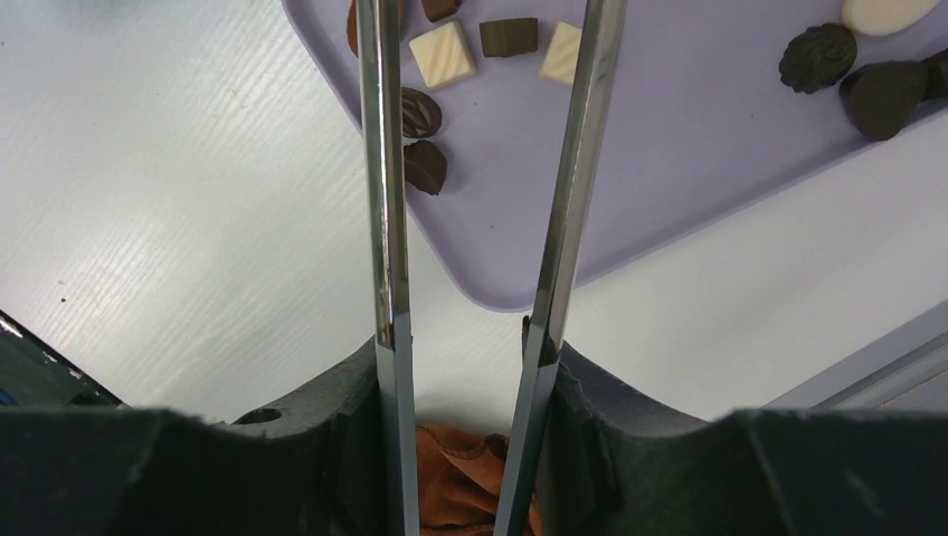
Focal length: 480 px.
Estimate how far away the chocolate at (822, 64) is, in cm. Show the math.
True span ≈ 2.7 cm
Endpoints: (801, 34), (835, 83)
Span in the image = √((835 − 801)² + (83 − 34)²) = 60 px
Distance = focal length × true span ÷ span in the image = 480 × 2.7 ÷ 60 = 21.6 cm
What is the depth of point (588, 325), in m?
0.290
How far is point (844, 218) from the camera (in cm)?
25.3
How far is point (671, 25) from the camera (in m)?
0.226
